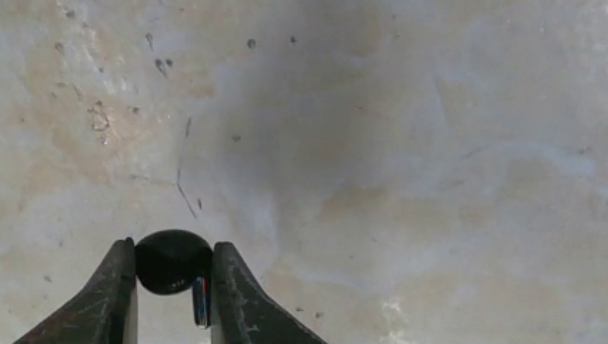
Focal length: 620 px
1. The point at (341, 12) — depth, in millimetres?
around 140 millimetres
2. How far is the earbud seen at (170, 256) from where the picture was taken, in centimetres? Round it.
around 14 centimetres
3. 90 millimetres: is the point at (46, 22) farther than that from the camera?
yes
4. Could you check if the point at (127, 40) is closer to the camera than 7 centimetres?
no
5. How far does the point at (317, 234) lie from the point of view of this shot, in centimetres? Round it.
around 17 centimetres
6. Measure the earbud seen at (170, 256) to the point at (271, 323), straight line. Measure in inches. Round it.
around 2 inches
